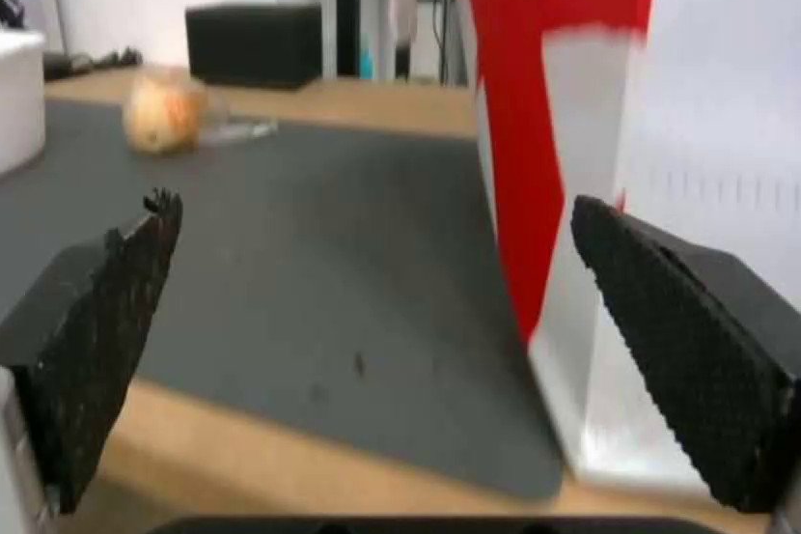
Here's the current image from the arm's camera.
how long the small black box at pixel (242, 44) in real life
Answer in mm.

Best guess, 229 millimetres.

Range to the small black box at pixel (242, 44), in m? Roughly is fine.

Roughly 0.77 metres from the viewpoint.

